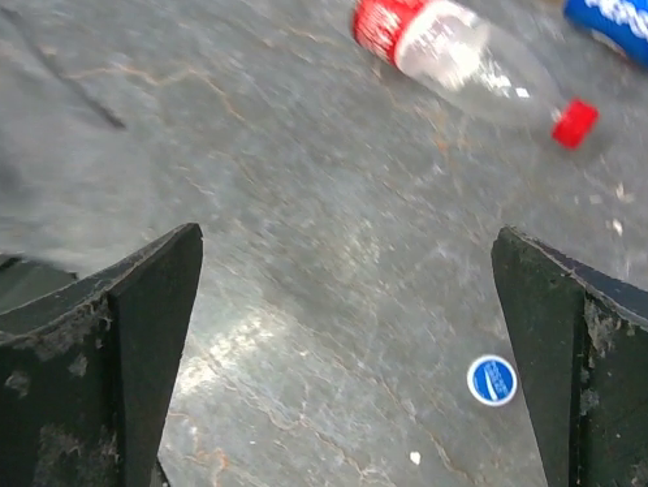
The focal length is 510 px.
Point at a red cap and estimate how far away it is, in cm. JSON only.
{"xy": [579, 116], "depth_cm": 33.1}
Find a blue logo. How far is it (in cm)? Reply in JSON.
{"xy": [492, 376], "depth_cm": 32.7}
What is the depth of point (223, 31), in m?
0.470
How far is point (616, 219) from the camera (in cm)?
34.8
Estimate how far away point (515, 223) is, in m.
0.360
